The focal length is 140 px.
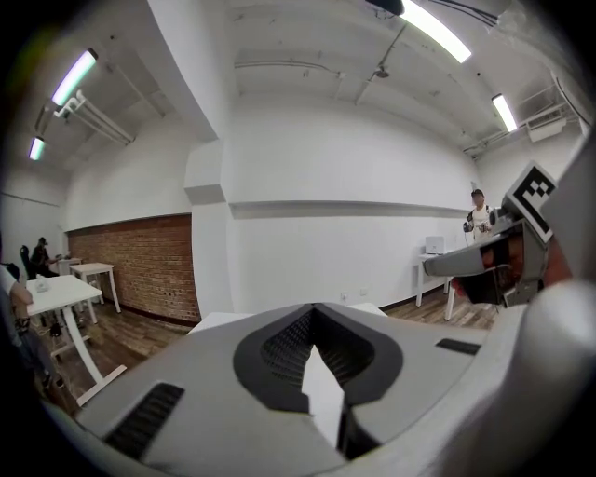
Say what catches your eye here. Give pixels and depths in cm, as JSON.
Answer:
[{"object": "table", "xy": [219, 320], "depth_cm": 51.1}]

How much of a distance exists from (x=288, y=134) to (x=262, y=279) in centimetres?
150.5

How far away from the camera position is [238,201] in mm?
1194

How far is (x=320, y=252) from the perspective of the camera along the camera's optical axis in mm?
1472

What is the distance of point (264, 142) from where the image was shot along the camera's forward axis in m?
1.211

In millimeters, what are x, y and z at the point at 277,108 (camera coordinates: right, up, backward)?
(-279, 1428, -1219)

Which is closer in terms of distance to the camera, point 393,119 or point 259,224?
point 259,224

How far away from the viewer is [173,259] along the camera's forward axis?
1168 millimetres

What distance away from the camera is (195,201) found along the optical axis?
3.487ft

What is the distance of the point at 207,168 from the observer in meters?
0.975

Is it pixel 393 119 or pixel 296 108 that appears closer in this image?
pixel 296 108

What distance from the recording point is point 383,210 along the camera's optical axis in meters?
1.602

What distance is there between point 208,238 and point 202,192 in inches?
15.91

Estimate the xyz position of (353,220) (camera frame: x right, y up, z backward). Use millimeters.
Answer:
(581, 194, -1536)

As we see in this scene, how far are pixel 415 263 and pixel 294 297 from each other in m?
1.779

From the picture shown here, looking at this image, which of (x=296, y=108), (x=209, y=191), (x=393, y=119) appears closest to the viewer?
(x=209, y=191)

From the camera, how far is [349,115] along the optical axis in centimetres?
139.5

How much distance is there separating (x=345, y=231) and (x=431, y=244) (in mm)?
1283
